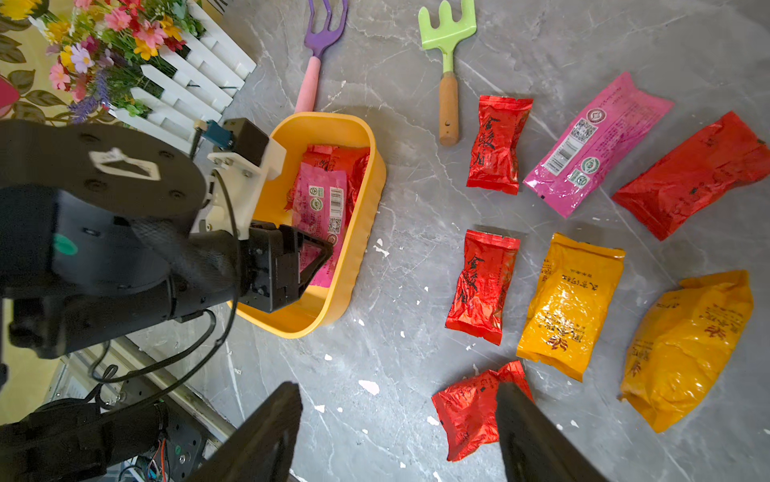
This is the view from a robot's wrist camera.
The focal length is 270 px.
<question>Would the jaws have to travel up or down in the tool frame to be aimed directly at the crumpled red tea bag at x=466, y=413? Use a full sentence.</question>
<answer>For pointing at the crumpled red tea bag at x=466, y=413, the required vertical shift in the end effector's frame is down.</answer>
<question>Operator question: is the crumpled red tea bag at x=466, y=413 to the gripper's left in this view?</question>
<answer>no</answer>
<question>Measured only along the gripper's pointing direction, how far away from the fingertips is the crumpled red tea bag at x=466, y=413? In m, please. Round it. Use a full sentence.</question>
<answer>Along the gripper's pointing direction, the crumpled red tea bag at x=466, y=413 lies ahead of the fingertips by 0.10 m.</answer>
